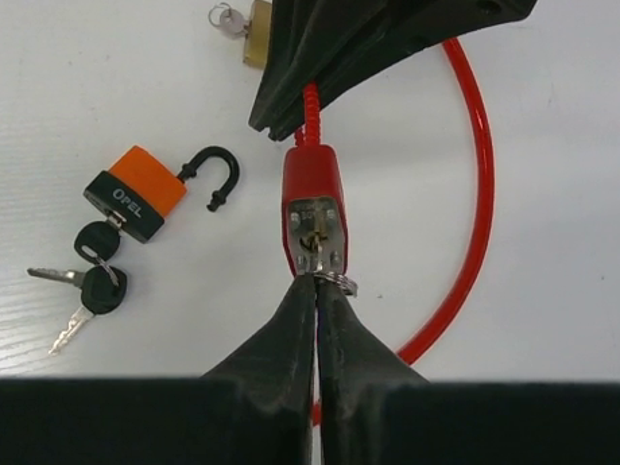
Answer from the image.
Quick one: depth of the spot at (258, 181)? 36.2 centimeters
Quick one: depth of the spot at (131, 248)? 32.2 centimeters
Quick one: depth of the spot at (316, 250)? 14.7 centimeters
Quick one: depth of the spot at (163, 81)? 34.6 centimeters
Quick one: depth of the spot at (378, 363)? 8.7 centimeters
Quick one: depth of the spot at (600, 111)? 52.0 centimeters
